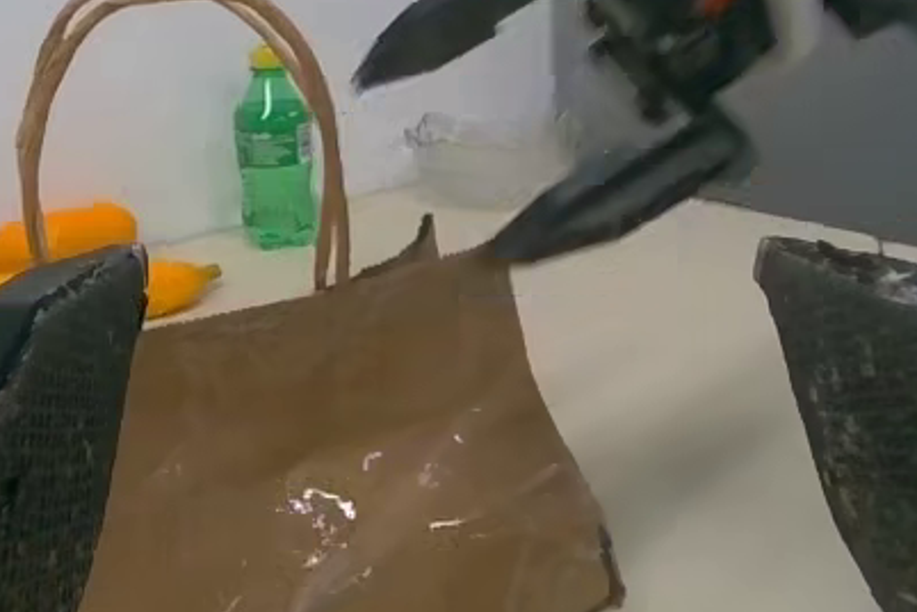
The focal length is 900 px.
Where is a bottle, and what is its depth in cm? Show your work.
Position in the image: (272, 117)
Edges: (238, 148), (311, 145)
Size in the image = sqrt((311 - 238)**2 + (148 - 145)**2) = 73 px
True size ~ 5.7 cm
Distance from the camera = focal length * true size / size in the image = 900 * 5.7 / 73 = 70.3 cm
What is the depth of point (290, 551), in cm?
26.7
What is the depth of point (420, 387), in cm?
28.3
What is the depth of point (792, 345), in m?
0.097
